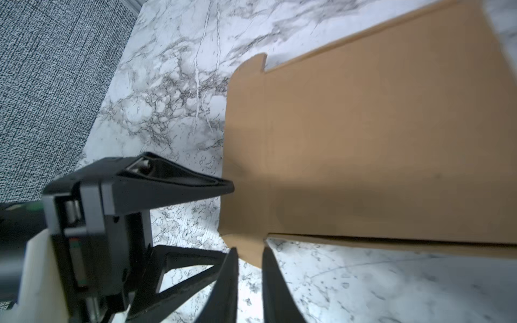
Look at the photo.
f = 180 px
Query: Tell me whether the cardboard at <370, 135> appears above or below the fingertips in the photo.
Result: Above
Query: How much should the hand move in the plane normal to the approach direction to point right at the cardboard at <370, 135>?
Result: 9.4 centimeters to the right, 3.8 centimeters up
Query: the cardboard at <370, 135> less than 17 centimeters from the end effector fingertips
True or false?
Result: True
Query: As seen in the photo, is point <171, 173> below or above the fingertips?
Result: Above
